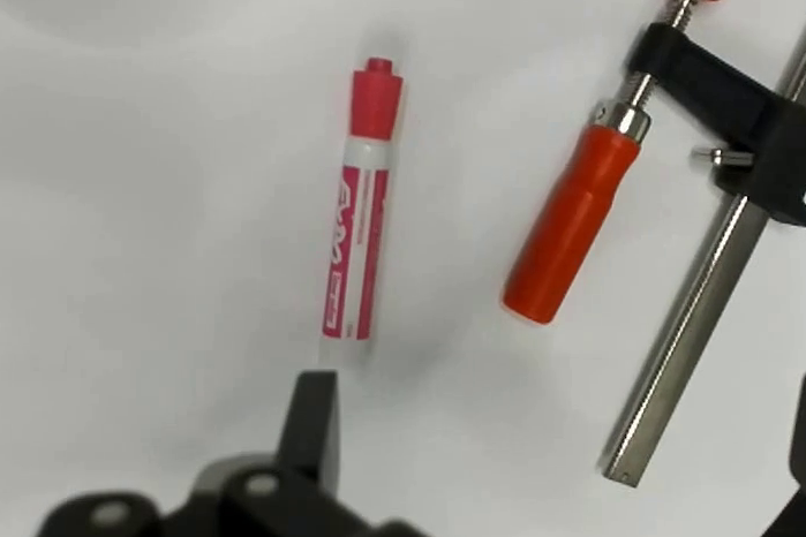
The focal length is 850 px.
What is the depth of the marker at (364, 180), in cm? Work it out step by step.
Real size ≈ 10.7 cm
Endpoints: (344, 340), (380, 57)
Size in pixels = √((380 − 344)² + (340 − 57)²) = 285 px
Depth = focal length × real size ÷ size in pixels = 850 × 10.7 ÷ 285 = 31.9 cm
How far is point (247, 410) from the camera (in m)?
0.33
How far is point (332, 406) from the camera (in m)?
0.14
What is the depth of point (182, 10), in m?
0.29
